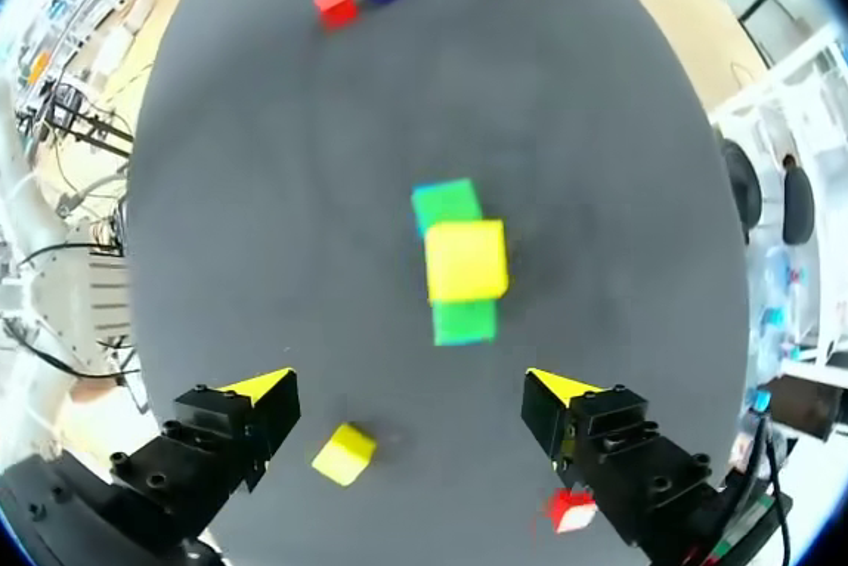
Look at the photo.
> The yellow cube near (466, 253) is the target. Which way does the red cube near (334, 5) have to move in the image to reach it, right or left?
[A] right [B] left
A
> Is the yellow cube near (466, 253) farther from or closer to the camera than the red cube near (334, 5)? State which.
[A] farther [B] closer
B
> the move from the yellow cube near (466, 253) to the green cube near (439, 201) in camera left/right, up/down, forward/back?
[A] left by 0.9 centimeters; down by 2.8 centimeters; forward by 3.3 centimeters [B] left by 0.9 centimeters; up by 2.8 centimeters; forward by 3.3 centimeters
B
> Would a 2 centimeters gap between the fingers be too small for the yellow cube near (466, 253)?
[A] Yes [B] No
A
> Which way, up or down in the image, would the red cube near (334, 5) have to slide to end up at the green cube near (439, 201)?
[A] up [B] down
B
